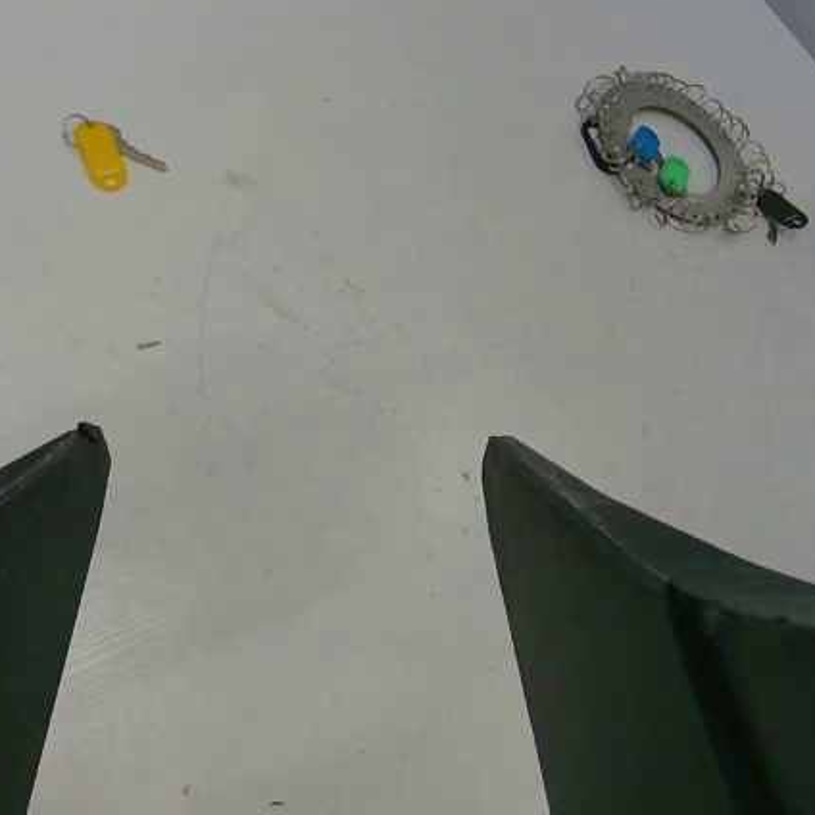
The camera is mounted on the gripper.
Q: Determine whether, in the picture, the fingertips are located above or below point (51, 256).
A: below
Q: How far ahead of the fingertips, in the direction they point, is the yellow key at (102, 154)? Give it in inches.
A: roughly 11.4 inches
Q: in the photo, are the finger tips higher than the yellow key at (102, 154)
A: no
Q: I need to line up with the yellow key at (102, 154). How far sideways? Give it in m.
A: left: 0.124 metres
